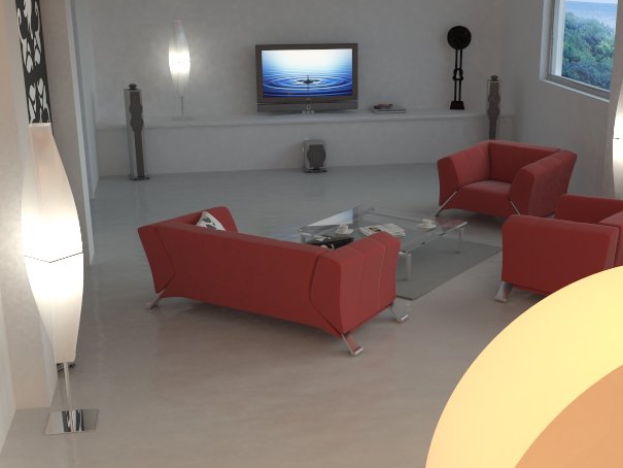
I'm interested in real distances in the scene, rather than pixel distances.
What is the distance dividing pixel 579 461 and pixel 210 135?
9.96 m

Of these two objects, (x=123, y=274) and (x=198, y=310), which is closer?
(x=198, y=310)

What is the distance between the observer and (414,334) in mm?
6674

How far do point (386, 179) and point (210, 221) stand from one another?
466 cm

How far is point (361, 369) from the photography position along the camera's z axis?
6.11 metres

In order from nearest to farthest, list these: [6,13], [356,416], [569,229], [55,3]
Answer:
[6,13]
[356,416]
[569,229]
[55,3]

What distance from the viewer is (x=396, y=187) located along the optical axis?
36.3ft

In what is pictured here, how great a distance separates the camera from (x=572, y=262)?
6.87 metres

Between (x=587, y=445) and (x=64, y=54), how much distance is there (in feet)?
21.4

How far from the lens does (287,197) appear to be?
10660 millimetres

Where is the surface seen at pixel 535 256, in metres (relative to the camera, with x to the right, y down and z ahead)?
(1.76, 0.17, 7.08)

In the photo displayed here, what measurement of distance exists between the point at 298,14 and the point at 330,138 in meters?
1.70

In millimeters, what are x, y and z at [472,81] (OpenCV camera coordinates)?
(2262, -2136, 12799)

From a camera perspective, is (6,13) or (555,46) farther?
(555,46)

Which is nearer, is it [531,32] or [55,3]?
[55,3]

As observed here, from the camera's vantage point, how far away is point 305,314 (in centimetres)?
645

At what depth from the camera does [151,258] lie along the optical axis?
7.05 metres

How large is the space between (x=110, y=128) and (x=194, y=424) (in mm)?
6932

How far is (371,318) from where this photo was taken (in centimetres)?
672

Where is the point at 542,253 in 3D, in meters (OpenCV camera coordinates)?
(1.80, 0.15, 7.03)

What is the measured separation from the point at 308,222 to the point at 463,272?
2198 mm

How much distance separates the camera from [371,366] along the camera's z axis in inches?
243

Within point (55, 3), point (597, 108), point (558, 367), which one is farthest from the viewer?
point (597, 108)
